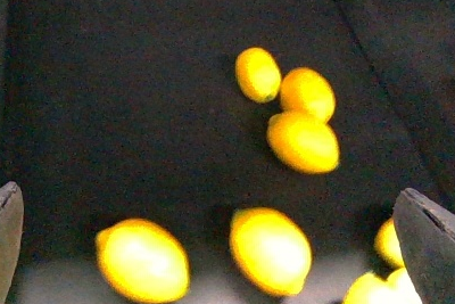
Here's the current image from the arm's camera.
[request] Relative to the gripper, is the lemon @ (141, 260) on the left? True or false?
[reply] True
[request] How far does the hand have to reach forward to get level with the lemon @ (141, 260)?
[reply] 7.6 in
